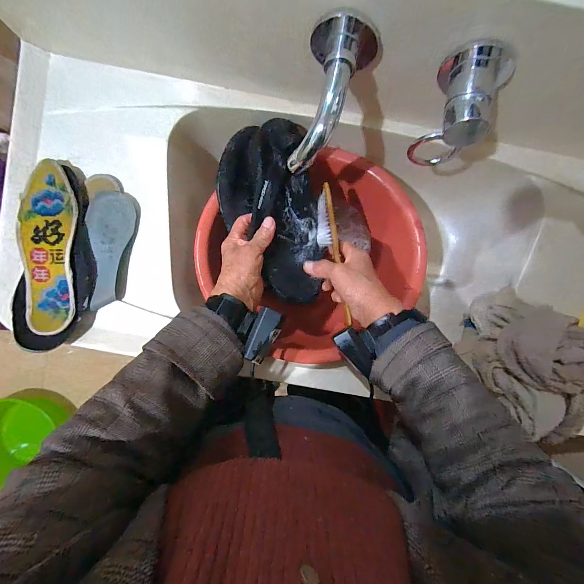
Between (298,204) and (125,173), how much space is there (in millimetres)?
257

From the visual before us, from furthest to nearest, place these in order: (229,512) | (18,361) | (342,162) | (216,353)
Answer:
(18,361) > (342,162) > (216,353) > (229,512)

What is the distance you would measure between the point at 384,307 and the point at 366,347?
5.6 cm

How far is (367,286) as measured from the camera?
1.237 ft

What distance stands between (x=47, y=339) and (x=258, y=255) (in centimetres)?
31.6

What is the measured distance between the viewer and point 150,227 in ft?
1.450

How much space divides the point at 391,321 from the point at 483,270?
0.954ft

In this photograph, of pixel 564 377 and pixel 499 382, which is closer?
pixel 564 377

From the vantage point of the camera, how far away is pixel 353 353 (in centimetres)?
38.2

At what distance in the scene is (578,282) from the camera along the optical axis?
1.426 ft

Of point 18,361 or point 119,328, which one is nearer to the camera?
point 119,328

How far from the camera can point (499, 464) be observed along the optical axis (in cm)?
26.6

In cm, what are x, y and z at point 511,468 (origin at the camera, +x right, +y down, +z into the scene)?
(19.1, 15.4, 26.0)

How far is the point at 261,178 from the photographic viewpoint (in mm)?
409

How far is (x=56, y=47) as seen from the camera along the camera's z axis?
1.323 ft

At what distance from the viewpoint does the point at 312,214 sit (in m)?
0.444

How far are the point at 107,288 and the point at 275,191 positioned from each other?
0.285 metres

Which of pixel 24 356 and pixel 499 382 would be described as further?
pixel 24 356

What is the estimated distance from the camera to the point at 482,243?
0.548 metres

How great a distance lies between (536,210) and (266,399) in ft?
1.606

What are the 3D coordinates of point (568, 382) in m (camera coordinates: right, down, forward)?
(0.344, 0.113, 0.372)

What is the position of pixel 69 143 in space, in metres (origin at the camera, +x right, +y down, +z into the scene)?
(-0.324, -0.217, 0.436)

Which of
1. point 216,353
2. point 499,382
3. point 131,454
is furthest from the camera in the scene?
point 499,382
